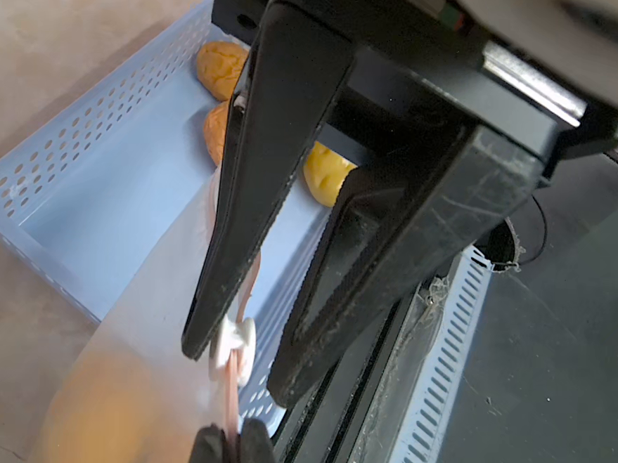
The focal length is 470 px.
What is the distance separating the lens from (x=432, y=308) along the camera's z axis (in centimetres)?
51.8

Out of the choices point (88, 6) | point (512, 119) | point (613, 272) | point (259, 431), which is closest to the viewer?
point (259, 431)

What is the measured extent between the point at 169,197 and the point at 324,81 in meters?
0.358

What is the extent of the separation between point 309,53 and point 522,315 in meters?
0.533

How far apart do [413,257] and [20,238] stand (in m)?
0.270

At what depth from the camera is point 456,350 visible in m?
0.511

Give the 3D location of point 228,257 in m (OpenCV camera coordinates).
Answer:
(-0.019, 0.005, 0.110)

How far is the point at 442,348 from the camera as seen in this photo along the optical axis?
1.654 feet

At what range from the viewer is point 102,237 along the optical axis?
387 millimetres

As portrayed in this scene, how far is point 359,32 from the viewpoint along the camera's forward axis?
0.103 meters

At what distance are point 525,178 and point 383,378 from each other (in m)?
0.373

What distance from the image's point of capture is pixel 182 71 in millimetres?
499

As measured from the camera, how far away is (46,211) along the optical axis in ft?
1.221

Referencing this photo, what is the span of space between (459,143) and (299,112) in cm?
3.7

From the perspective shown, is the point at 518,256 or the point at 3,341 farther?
the point at 518,256

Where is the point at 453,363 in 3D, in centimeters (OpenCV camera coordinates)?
(13.3, 11.7, 50.3)

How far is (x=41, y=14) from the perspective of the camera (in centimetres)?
45.0

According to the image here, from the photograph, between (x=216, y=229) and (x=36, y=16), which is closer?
(x=216, y=229)

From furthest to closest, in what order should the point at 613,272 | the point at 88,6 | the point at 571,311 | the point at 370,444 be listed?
the point at 613,272 → the point at 571,311 → the point at 88,6 → the point at 370,444

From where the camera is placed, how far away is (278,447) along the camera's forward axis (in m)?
0.388

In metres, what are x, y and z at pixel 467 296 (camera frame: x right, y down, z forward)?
(0.160, 0.061, 0.547)

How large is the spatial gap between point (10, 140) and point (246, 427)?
1.326 ft

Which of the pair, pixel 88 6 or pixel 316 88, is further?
pixel 88 6
